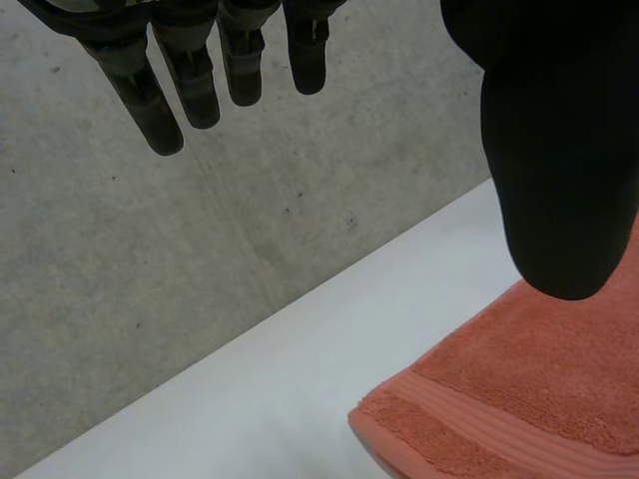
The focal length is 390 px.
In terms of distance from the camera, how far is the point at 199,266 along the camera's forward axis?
64.6 cm

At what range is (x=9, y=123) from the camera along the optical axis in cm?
53.7

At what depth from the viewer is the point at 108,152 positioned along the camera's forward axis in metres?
0.59

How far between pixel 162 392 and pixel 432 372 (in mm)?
433

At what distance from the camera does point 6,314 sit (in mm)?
530

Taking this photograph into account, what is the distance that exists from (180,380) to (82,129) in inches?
15.86

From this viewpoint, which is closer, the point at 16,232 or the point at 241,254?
the point at 16,232

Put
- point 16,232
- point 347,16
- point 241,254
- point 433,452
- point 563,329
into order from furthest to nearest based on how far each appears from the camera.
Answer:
point 347,16 > point 241,254 > point 16,232 > point 563,329 > point 433,452

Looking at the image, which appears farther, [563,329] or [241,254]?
[241,254]

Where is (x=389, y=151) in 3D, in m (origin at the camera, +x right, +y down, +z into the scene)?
(0.146, -0.194, 0.826)

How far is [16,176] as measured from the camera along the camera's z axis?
53.9 centimetres

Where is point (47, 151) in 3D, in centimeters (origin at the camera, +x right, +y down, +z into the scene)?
(-39.1, -13.2, 55.6)

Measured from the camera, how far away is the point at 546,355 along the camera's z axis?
28.6 cm

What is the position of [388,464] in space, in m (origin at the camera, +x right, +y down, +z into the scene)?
(0.045, 0.146, 0.255)

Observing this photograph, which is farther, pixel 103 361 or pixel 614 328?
pixel 103 361

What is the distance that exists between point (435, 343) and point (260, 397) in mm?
194

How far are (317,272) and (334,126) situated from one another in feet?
0.95

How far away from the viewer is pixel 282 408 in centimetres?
37.5

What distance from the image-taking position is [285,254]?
0.71 meters

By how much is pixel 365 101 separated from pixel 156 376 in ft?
2.10

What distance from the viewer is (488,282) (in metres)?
0.43

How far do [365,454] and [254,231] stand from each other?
18.66 inches

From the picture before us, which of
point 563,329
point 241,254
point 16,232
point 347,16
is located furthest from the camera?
point 347,16
